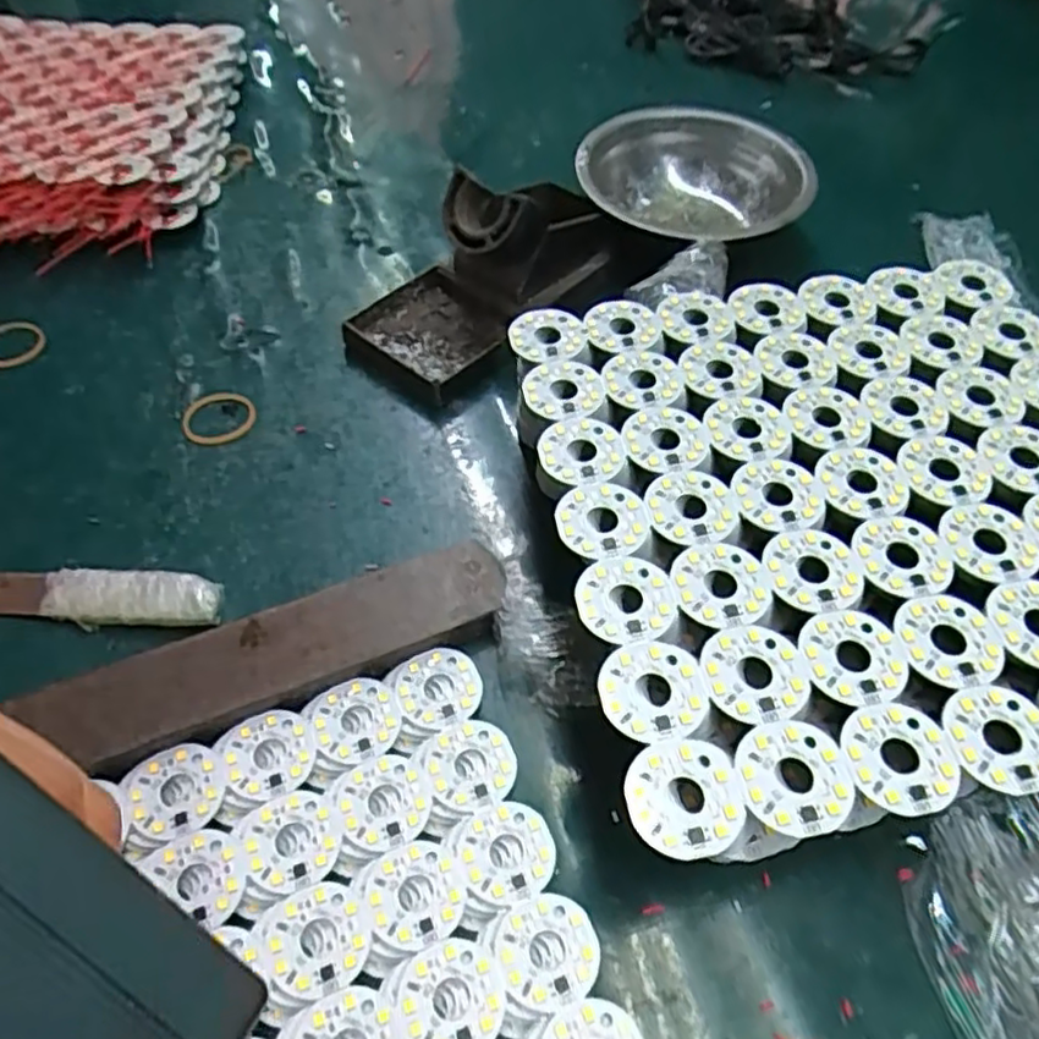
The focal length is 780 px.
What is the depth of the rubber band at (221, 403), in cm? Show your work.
Opposite edges: (180, 419), (257, 419)
Real size ≈ 3.6 cm
Size in pixels = 257 - 180 = 77 px
Depth = focal length * real size / size in pixels = 780 * 3.6 / 77 = 36.5 cm
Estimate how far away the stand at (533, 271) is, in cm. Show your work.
Opposite edges: (582, 196), (434, 400)
Real size ≈ 13.0 cm
Size in pixels = sqrt((582 - 434)^2 + (400 - 196)^2) = 252 px
Depth = focal length * real size / size in pixels = 780 * 13.0 / 252 = 40.2 cm
